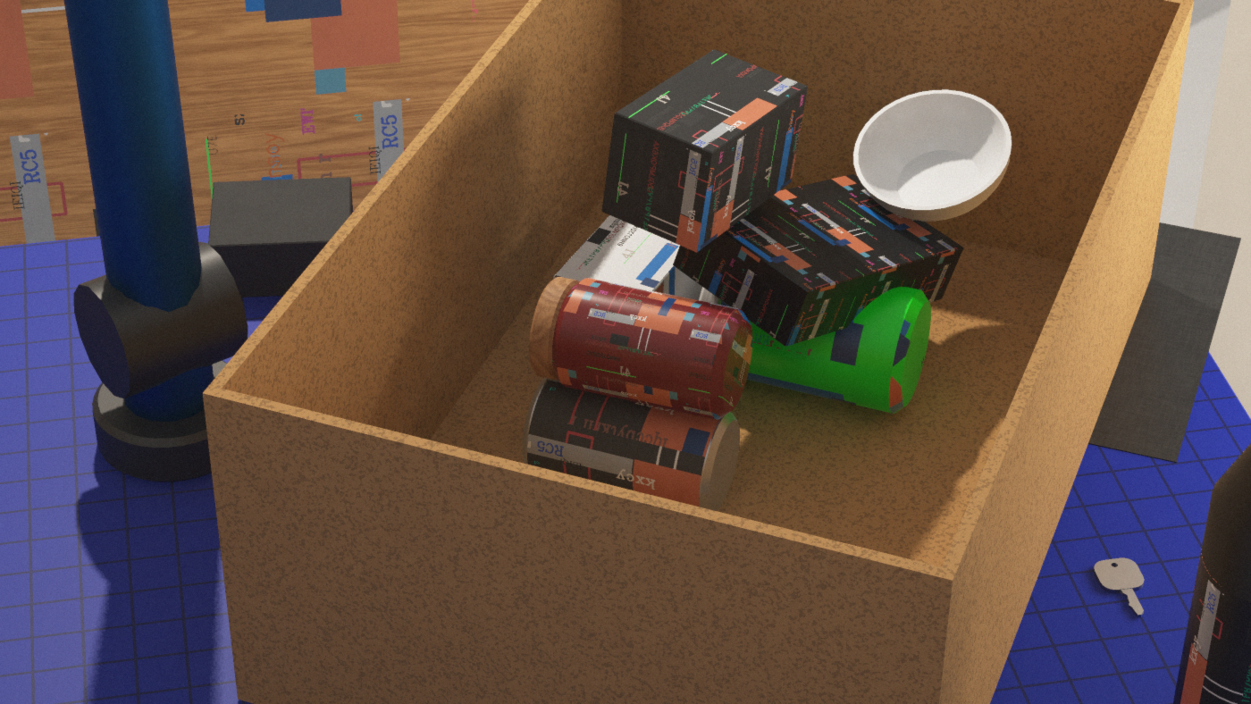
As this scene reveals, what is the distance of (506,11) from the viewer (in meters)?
2.187

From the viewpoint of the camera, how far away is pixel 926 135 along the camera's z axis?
175.7 cm

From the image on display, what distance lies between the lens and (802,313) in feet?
5.226

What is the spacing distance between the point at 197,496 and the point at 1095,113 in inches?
25.47

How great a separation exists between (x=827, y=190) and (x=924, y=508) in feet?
0.766

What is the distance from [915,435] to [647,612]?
398mm

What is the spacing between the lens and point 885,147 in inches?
68.94

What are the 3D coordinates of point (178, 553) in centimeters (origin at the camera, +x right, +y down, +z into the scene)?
(-27.1, 12.2, 158.4)

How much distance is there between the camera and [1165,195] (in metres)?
3.361

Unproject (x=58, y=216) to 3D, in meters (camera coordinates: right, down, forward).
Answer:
(-0.482, -0.115, 2.222)

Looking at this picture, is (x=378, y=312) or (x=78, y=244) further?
(x=78, y=244)

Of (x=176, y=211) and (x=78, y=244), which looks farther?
(x=78, y=244)

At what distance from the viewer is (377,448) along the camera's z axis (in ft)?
4.356

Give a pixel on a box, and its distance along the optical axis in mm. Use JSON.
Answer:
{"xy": [275, 228], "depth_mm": 1785}

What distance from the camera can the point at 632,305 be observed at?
5.115 ft

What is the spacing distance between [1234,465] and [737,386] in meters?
0.344

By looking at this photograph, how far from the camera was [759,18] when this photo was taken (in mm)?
1807

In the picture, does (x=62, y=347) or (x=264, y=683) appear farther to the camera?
(x=62, y=347)

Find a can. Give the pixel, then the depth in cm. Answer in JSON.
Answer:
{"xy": [632, 445], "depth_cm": 157.8}
